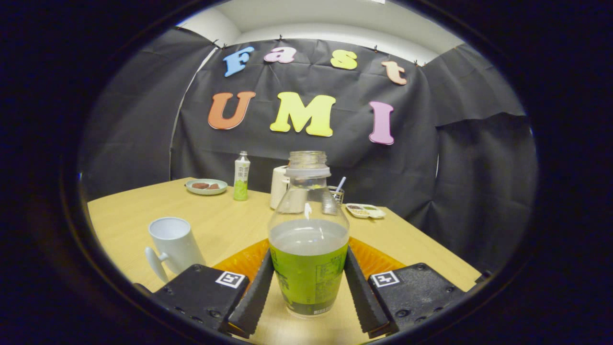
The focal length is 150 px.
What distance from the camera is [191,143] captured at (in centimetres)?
75.4

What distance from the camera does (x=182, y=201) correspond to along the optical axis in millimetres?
396

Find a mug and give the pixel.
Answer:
[173, 247]

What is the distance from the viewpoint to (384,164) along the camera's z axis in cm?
81.2

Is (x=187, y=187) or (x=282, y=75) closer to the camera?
(x=187, y=187)

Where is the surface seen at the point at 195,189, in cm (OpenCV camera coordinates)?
(-47.6, 6.3, 50.0)

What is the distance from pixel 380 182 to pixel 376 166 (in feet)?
0.35

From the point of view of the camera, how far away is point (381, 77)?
769 millimetres

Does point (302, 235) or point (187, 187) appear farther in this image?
point (187, 187)

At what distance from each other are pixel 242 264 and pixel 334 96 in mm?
944

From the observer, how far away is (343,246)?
0.10m

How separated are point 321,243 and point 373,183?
0.81 meters

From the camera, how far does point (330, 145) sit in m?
0.80

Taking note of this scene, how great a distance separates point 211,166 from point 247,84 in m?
0.63

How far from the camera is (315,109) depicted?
78.8cm

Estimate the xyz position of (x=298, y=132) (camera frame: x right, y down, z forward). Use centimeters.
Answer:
(-6.8, -26.6, 79.1)

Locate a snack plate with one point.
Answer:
(207,187)

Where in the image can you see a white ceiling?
(335, 18)

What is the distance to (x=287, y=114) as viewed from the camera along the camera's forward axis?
783 mm

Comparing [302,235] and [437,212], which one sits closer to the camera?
[302,235]
